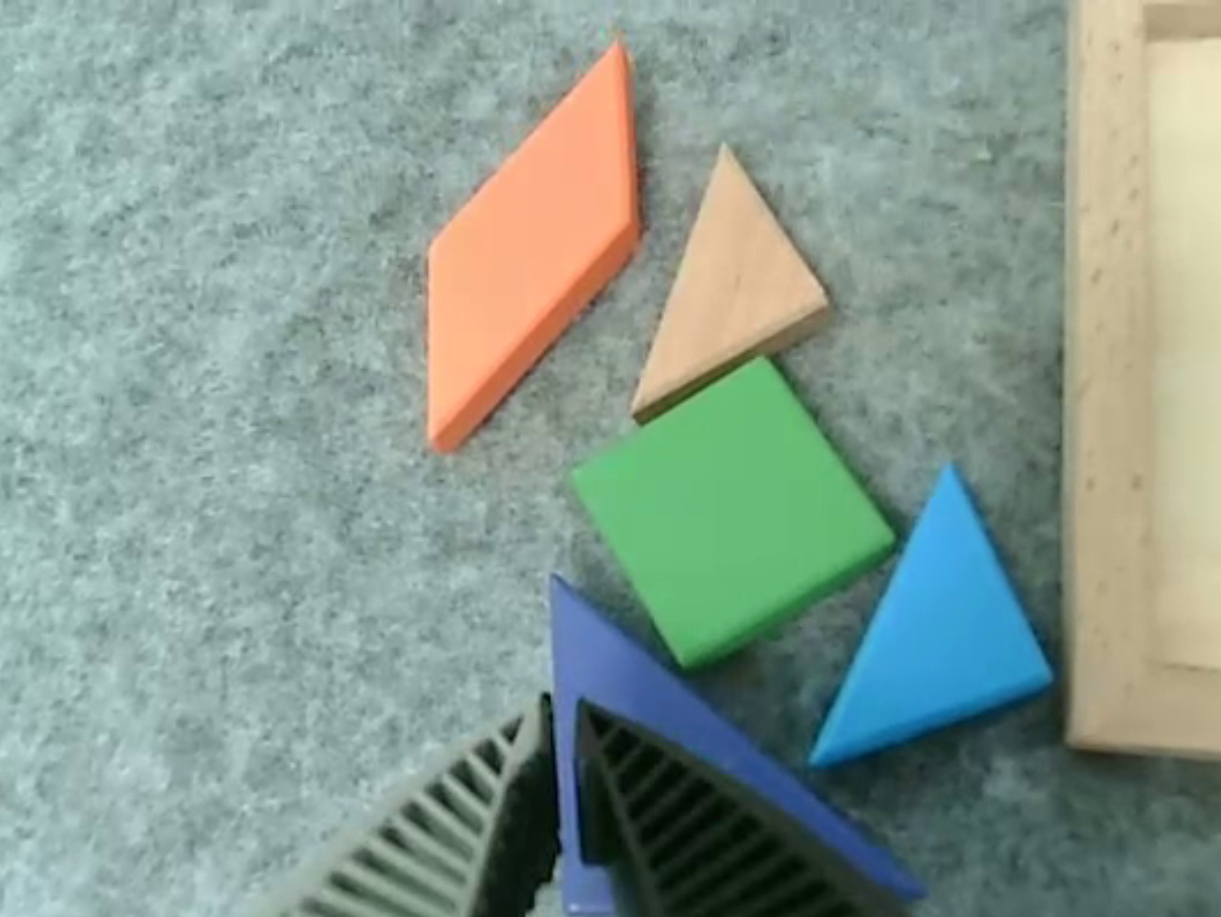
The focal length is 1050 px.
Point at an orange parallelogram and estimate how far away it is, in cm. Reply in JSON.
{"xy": [531, 243], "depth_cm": 17.2}
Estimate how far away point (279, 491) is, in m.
0.172
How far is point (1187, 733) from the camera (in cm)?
13.4
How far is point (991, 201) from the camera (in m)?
0.166
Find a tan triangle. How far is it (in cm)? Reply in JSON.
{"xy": [726, 286], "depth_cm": 16.2}
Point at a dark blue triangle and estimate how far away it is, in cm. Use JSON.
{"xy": [673, 713], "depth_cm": 13.7}
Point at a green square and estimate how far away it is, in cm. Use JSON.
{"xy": [726, 508], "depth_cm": 14.9}
